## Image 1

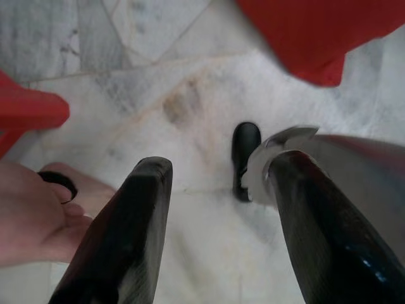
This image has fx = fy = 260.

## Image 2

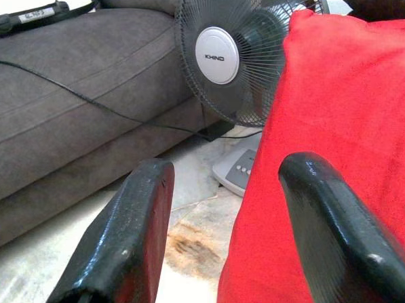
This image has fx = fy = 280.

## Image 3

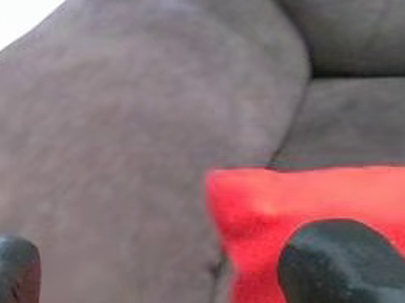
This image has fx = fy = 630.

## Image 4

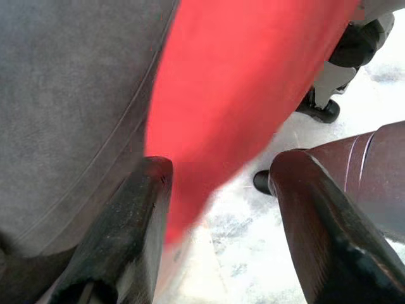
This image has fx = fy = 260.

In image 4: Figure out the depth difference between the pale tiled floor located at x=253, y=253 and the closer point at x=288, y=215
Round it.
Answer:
approximately 61cm
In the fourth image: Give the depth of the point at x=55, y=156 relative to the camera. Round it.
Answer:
approximately 37cm
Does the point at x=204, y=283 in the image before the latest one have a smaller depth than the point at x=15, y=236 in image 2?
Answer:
yes
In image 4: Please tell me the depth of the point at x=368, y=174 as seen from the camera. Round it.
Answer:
approximately 20cm
